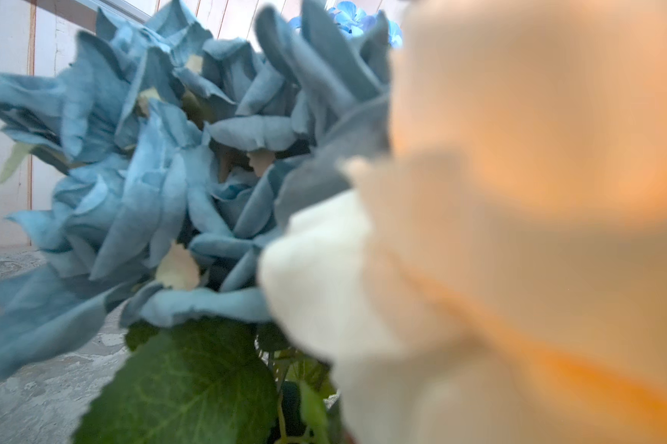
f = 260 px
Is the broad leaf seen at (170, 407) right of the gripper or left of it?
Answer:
left
